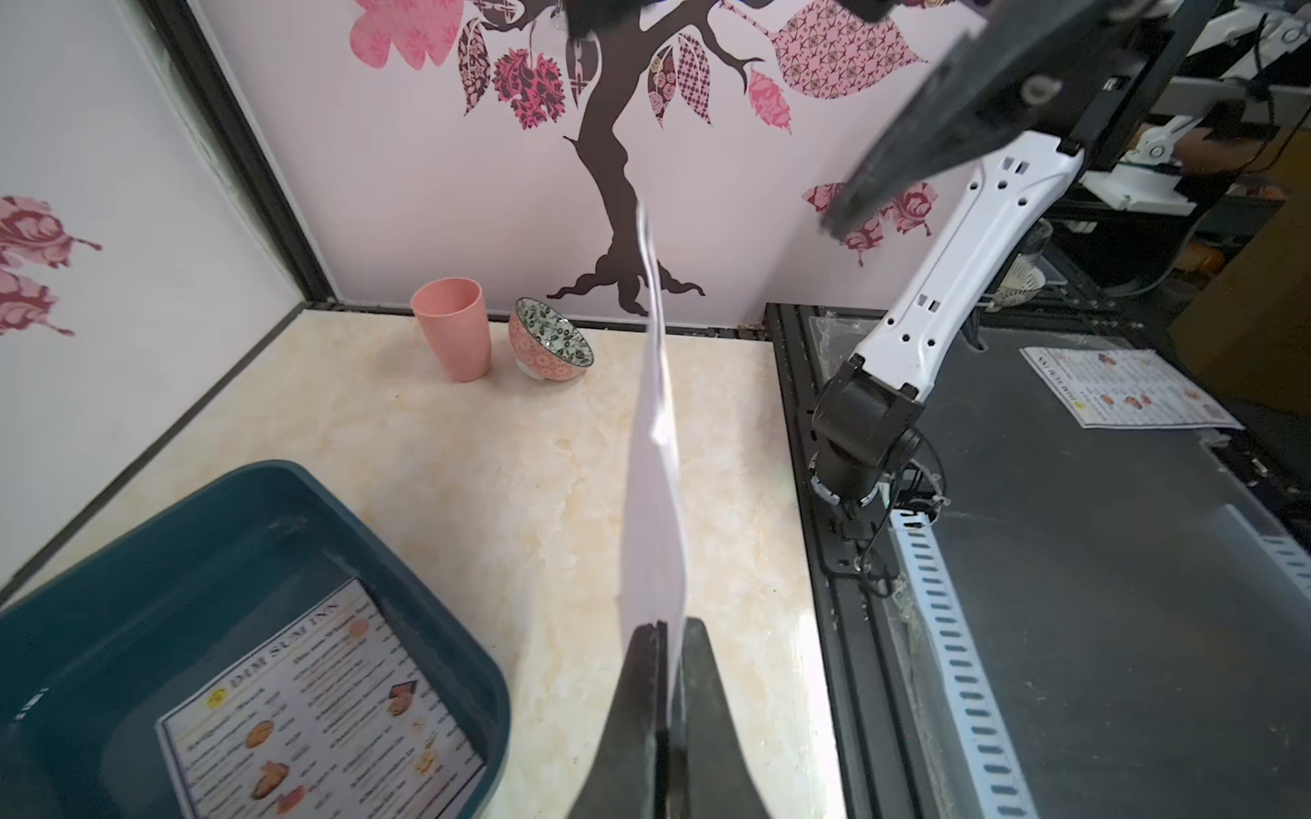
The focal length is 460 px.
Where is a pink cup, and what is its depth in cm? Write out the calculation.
Position in the image: (448, 302)
Edges: (427, 341), (486, 316)
Apparent size = √((486 − 427)² + (341 − 316)²) = 64 px
Real size ≈ 7.5 cm
Distance from the camera = focal length × real size / apparent size = 460 × 7.5 / 64 = 53.9 cm
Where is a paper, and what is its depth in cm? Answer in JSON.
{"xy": [321, 729], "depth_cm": 33.5}
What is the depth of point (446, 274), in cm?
74.2
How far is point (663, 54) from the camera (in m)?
0.538
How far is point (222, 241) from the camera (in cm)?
62.2
